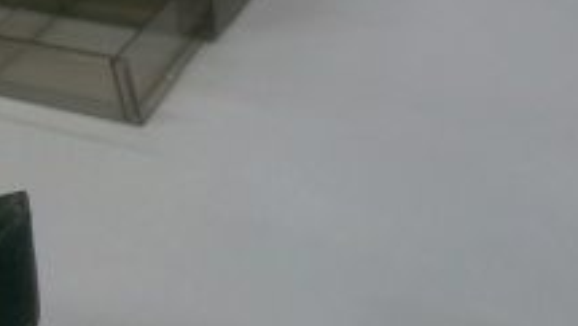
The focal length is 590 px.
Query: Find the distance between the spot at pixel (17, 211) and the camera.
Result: Somewhere near 78 mm.
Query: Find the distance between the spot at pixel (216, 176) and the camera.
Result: Somewhere near 206 mm.
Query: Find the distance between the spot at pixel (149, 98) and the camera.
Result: Somewhere near 230 mm.
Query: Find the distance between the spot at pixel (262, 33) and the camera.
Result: Somewhere near 280 mm.
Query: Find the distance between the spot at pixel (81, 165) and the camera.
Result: Somewhere near 210 mm.
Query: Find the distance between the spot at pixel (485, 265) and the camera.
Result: Somewhere near 179 mm.
